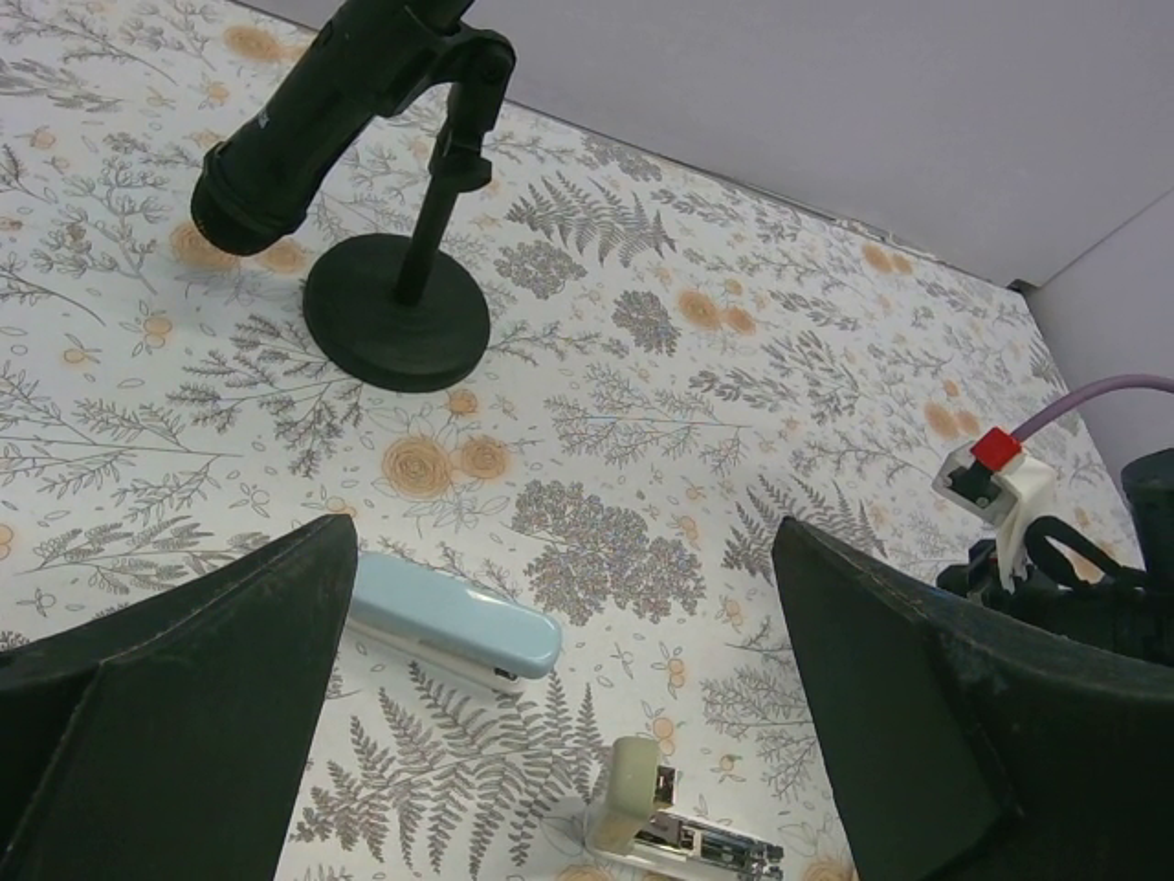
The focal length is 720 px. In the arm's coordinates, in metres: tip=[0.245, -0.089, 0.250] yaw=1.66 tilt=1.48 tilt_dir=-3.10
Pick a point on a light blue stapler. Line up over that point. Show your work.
Light blue stapler: pixel (417, 610)
Going straight down, the gripper lands at: (342, 745)
Gap right in the picture ≈ 0.015 m
Gap up in the picture ≈ 0.051 m
Picture right, in the arm's axes = (cos(yaw), sin(yaw)) = (cos(1.66), sin(1.66)) = (-0.089, 0.996)
Picture up, in the arm's axes = (-sin(yaw), cos(yaw)) = (-0.996, -0.089)
Move = gap right × picture right + gap up × picture up = 0.015 × (-0.089, 0.996) + 0.051 × (-0.996, -0.089) = (-0.052, 0.010) m
New position = tip + move = (0.245, -0.089) + (-0.052, 0.010) = (0.193, -0.079) m
Length of the move = √((-0.052)² + 0.010²) = 0.053 m
Lined up to begin with (within 0.02 m)? 0.053 ≥ 0.02, so no
